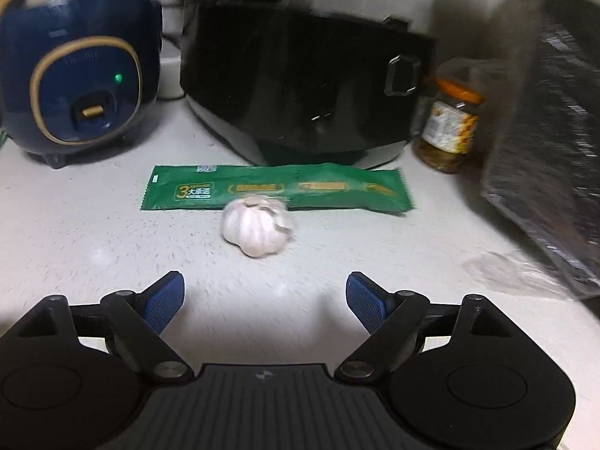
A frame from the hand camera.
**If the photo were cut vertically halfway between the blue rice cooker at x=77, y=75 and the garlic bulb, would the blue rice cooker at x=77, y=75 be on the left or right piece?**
left

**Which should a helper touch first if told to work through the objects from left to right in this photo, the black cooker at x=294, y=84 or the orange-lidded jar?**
the black cooker

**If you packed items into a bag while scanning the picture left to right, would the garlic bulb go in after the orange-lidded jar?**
no

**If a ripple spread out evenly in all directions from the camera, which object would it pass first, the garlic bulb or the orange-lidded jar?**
the garlic bulb

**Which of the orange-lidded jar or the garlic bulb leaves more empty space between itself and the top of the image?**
the garlic bulb

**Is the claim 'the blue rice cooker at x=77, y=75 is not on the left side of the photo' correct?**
no

